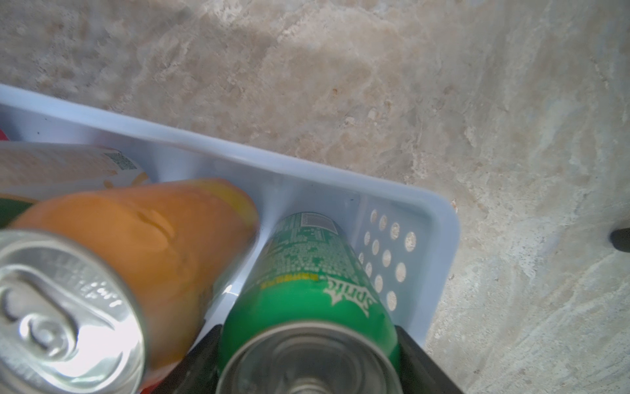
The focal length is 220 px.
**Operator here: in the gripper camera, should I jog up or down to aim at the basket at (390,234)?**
up

